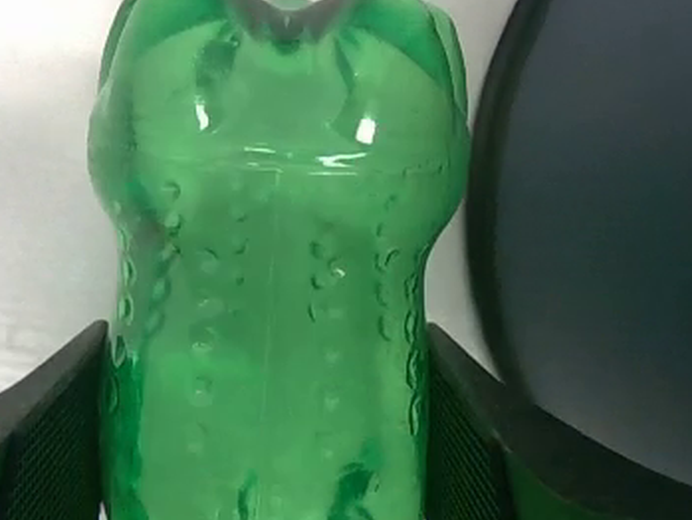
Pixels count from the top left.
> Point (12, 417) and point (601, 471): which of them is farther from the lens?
Point (12, 417)
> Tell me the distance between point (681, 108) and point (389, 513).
8.6 cm
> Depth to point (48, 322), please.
20.1 cm
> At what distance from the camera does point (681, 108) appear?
13.8 cm
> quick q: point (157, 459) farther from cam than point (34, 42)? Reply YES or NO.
NO
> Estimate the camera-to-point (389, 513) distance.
12.2 cm
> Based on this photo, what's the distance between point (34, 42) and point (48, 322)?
7.2 cm
